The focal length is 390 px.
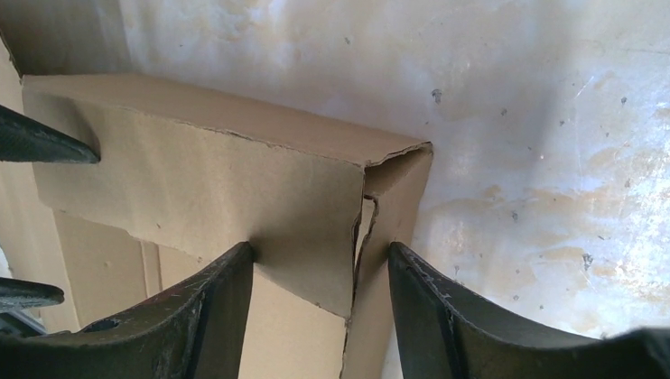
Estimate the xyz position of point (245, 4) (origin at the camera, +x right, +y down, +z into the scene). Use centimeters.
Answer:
(-4.2, -8.7, 18.4)

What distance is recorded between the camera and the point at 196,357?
8.1cm

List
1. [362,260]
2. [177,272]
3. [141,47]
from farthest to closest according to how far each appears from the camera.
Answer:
1. [177,272]
2. [141,47]
3. [362,260]

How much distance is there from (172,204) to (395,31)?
113 millimetres

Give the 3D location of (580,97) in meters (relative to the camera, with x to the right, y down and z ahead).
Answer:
(0.083, -0.031, 0.132)

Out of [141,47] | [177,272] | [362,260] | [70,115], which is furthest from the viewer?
[177,272]

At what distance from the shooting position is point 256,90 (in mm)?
197

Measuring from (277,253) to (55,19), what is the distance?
248 mm

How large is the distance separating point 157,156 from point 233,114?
3.4 centimetres

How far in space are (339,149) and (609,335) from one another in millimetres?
130

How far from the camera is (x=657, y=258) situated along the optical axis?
0.135 m

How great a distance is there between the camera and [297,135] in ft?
0.450

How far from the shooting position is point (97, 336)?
6.2 centimetres

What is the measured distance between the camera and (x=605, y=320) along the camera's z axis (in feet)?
0.492

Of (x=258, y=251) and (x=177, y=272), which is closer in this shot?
(x=258, y=251)

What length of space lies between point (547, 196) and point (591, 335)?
2.39 inches

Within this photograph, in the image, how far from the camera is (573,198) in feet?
0.467

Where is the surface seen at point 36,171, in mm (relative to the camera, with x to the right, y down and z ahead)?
(-148, -9, 190)

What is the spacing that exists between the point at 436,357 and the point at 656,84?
11.0 cm

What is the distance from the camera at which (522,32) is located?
0.440 ft

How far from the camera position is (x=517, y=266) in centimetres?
16.0

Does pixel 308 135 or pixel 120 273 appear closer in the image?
pixel 308 135

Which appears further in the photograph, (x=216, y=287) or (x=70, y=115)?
(x=70, y=115)
